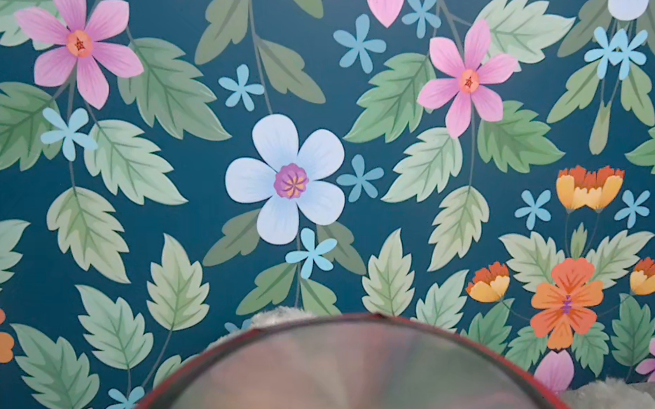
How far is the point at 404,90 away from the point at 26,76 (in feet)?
0.805

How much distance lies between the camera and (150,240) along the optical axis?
0.352 meters

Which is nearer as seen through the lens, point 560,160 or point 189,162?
point 189,162

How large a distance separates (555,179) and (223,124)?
0.263 metres

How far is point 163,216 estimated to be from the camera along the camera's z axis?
0.348 metres

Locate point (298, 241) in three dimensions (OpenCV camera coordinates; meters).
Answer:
(-0.022, 0.028, 0.364)

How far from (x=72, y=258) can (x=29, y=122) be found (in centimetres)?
9.0

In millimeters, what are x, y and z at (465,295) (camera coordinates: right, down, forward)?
(119, 75, 393)

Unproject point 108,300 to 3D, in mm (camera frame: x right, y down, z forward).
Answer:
(-162, 69, 360)

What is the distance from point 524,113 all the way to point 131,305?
1.078ft

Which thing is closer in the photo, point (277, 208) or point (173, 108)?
point (173, 108)

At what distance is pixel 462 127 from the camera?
13.95 inches

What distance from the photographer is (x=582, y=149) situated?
36.9 centimetres

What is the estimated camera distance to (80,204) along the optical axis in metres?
0.340

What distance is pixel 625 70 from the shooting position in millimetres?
354

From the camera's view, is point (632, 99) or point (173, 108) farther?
point (632, 99)

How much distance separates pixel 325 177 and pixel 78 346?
222 millimetres

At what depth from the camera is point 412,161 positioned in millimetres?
358

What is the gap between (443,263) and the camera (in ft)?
1.256

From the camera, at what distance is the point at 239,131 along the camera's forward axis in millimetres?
338

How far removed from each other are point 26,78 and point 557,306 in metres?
0.436
